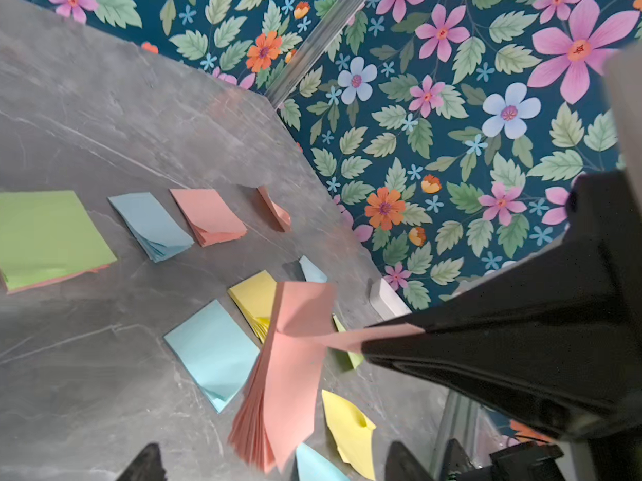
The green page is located 0.250 m from the end effector's fingertips.
